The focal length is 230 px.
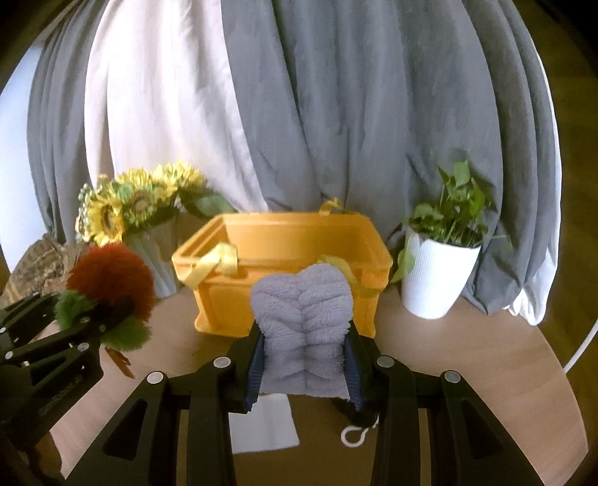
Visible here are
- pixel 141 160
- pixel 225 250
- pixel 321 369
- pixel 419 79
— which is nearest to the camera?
pixel 321 369

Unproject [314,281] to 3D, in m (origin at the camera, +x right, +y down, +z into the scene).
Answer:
(0.006, 0.012, 0.112)

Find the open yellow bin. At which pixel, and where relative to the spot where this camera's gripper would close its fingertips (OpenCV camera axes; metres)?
[284, 243], offset (-0.035, -0.062, 0.309)

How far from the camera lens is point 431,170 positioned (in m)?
0.39

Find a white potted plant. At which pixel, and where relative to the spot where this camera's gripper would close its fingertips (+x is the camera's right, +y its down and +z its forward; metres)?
(437, 277), offset (0.208, -0.005, 0.182)

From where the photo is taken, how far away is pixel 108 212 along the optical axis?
0.26m

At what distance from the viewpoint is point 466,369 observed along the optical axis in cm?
25.7

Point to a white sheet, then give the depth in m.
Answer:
(262, 423), 0.215 m

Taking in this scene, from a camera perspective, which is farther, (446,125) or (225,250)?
(446,125)

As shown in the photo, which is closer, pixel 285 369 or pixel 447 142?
pixel 285 369

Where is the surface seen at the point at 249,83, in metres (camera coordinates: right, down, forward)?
(-0.103, -0.338, 0.347)

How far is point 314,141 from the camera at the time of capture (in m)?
0.39

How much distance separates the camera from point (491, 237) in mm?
351

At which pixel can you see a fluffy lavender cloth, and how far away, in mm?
[303,318], 103 mm

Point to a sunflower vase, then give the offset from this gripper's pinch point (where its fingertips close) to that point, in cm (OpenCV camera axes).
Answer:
[150,239], offset (-26.9, -6.6, 21.0)

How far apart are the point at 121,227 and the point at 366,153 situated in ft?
1.36

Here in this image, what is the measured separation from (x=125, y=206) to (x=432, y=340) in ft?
1.75

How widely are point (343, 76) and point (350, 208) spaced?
27.1 centimetres

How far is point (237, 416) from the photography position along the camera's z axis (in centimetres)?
22.0

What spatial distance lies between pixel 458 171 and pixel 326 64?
0.980 ft

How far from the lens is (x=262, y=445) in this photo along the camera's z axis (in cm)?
18.9

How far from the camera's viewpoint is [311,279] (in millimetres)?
114
